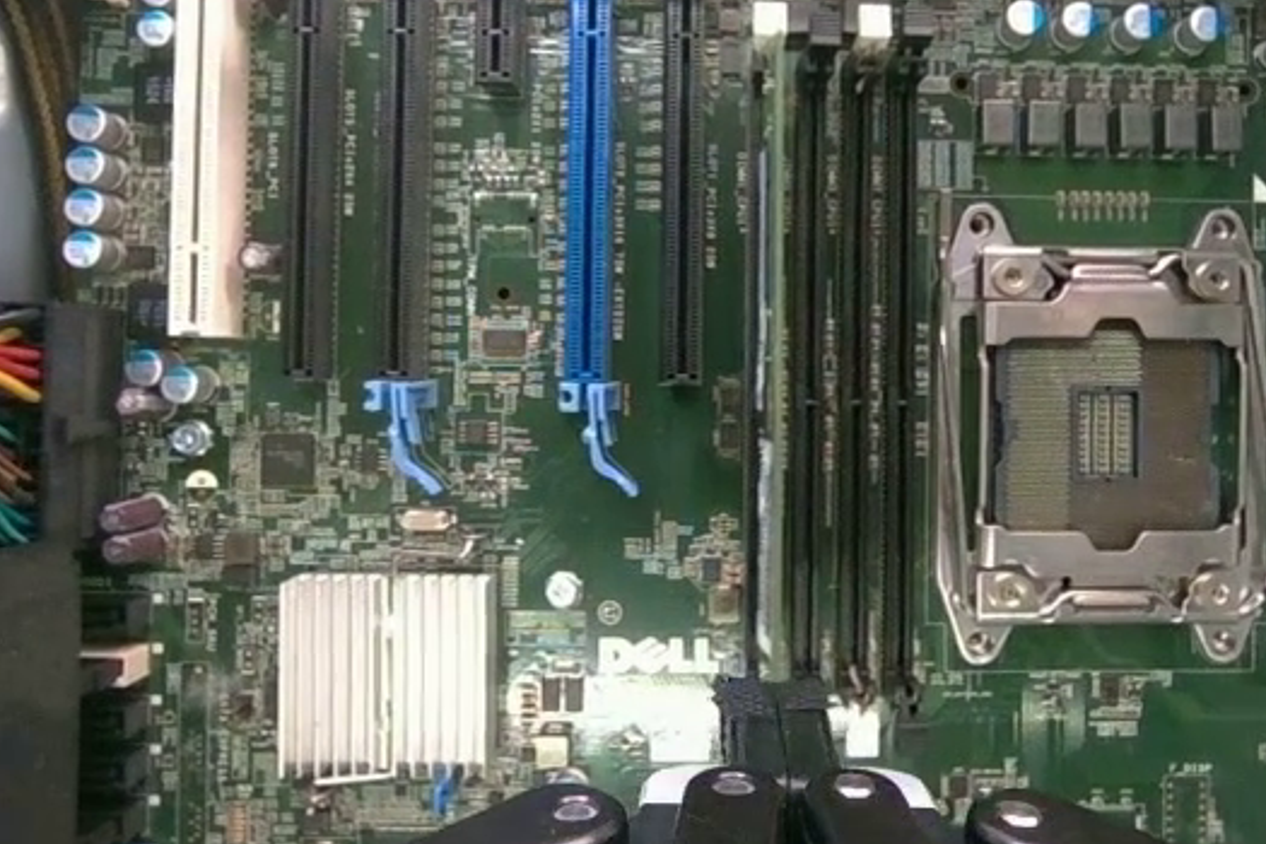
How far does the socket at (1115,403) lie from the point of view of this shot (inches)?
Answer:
8.5 inches.
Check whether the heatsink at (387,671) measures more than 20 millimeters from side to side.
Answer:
Yes.
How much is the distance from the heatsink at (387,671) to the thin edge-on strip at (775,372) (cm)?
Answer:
10.6 centimeters.
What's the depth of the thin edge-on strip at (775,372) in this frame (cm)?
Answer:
21.3 centimeters.
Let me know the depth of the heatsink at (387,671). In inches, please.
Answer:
8.0 inches.
